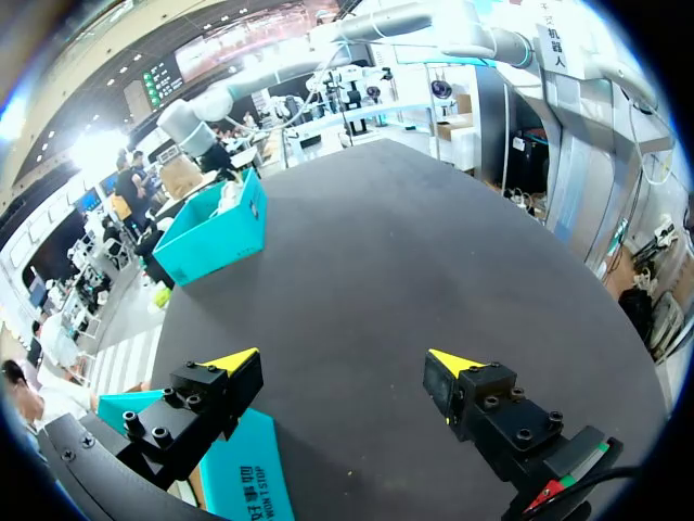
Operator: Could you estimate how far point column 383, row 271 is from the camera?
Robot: The depth is 415 mm.
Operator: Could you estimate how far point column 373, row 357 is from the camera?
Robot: The depth is 303 mm.
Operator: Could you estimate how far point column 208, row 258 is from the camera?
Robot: The depth is 530 mm.
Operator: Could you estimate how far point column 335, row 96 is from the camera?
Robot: The depth is 2138 mm.
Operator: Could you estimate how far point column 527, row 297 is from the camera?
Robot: The depth is 289 mm.
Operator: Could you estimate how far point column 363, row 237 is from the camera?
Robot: The depth is 501 mm.
